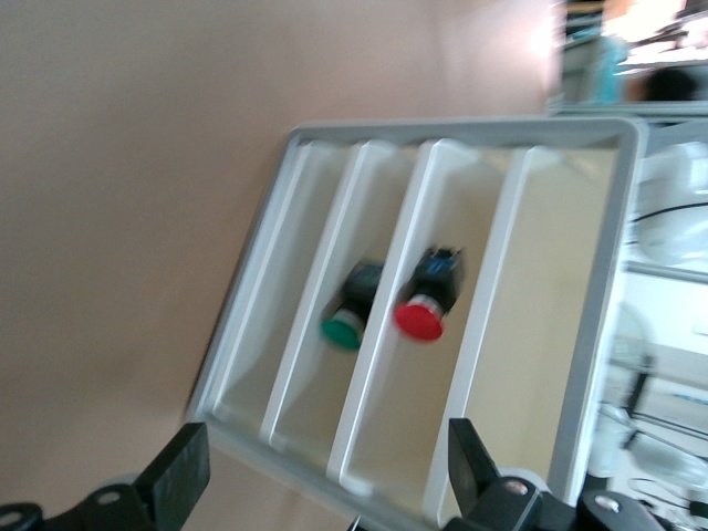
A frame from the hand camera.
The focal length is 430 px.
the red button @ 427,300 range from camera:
312 millimetres
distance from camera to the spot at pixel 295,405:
339 millimetres
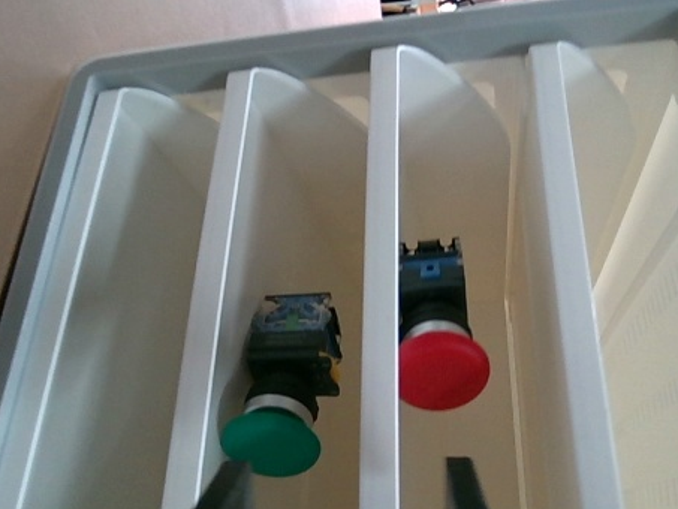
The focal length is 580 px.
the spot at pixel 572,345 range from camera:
186 millimetres
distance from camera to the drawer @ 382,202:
214 millimetres
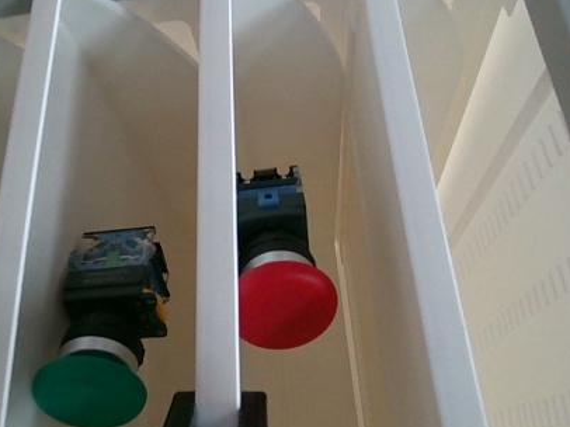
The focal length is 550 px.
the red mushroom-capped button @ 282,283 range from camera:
180 millimetres
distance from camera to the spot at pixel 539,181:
235 millimetres
